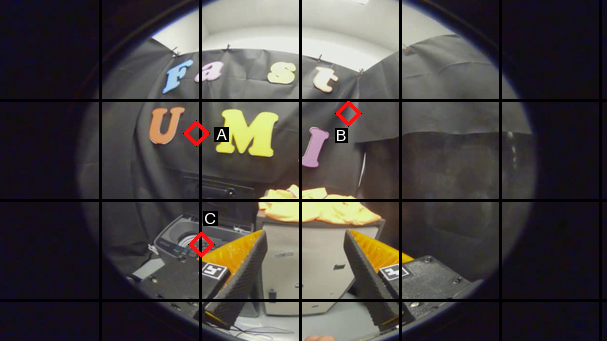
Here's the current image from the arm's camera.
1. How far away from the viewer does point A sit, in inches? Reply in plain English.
Looking through the camera, point A is about 31.5 inches away.
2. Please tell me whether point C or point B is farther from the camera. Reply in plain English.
Of the two, point C and point B, the farther is point B.
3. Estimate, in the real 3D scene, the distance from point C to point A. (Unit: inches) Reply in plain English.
The direct distance between point C and point A works out to 29.9 inches.
